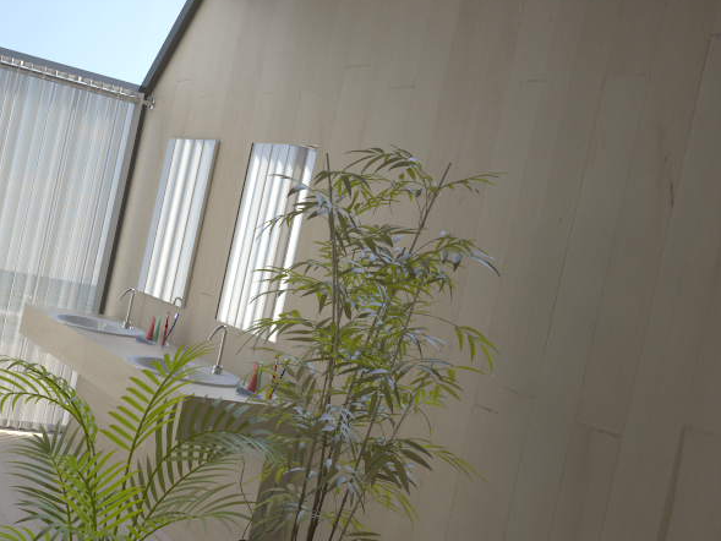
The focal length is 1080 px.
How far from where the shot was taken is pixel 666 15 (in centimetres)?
306

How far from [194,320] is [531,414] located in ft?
8.32

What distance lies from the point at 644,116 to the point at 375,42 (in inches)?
62.0

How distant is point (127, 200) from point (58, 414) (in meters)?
1.34

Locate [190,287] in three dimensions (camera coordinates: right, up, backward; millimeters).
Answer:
(-868, -84, -5486)

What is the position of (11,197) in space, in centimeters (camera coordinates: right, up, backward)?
(-198, 41, -607)

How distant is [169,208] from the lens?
584 cm

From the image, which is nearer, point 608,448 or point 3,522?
point 608,448

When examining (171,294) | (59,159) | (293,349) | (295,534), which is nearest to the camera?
(295,534)

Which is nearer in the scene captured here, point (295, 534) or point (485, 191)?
point (295, 534)

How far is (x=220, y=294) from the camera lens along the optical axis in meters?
5.17

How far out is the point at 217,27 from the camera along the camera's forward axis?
19.0 feet

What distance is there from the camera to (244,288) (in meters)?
4.98

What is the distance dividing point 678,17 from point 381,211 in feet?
4.69

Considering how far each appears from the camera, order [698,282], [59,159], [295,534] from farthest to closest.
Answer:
[59,159] > [295,534] > [698,282]

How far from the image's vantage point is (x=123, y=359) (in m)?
4.63

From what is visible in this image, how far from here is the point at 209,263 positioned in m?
5.33

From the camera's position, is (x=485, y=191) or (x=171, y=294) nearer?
(x=485, y=191)

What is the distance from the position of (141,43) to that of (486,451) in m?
13.8

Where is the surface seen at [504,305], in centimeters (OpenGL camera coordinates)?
(45, -11, -341)

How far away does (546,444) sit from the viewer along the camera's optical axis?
10.3 ft

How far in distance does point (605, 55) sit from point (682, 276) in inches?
30.0

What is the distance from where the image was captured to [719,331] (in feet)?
8.93
